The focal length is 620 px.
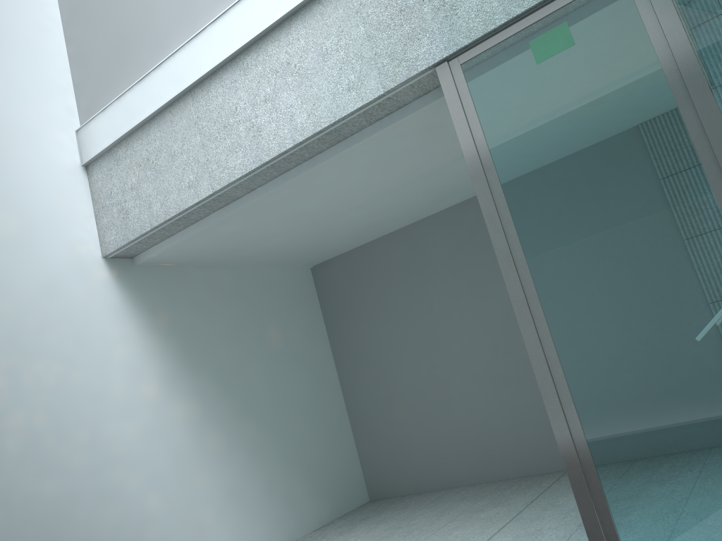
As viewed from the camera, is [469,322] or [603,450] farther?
[469,322]

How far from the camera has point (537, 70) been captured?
2.36 metres

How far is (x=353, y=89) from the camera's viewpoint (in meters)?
2.81

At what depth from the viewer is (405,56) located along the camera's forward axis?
105 inches

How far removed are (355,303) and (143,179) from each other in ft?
7.10

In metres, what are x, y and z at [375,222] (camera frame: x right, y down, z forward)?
(0.11, -0.19, 4.62)

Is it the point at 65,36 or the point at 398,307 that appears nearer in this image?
the point at 65,36

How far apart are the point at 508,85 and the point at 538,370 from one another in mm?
1094

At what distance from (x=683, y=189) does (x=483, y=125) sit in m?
0.77

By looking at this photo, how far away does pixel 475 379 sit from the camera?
458 centimetres

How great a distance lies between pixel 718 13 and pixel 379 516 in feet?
12.0

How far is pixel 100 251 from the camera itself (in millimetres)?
3872

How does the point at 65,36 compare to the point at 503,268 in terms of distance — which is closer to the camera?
the point at 503,268

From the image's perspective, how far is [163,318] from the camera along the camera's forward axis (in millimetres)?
4079

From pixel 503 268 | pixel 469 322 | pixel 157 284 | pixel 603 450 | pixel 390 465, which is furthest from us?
pixel 390 465

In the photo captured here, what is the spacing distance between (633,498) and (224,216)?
246cm

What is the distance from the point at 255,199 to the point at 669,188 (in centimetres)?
210

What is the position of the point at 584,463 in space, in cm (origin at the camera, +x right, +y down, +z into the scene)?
(79, 76, 221)

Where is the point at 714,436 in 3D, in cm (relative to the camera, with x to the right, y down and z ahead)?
(113, 60, 199)

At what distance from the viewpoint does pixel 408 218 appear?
4.74 m

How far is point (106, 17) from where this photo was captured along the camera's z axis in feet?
13.0

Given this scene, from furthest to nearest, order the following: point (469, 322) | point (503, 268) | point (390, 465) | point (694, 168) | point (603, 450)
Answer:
point (390, 465) > point (469, 322) > point (503, 268) > point (603, 450) > point (694, 168)

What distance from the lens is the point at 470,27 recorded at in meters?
2.49
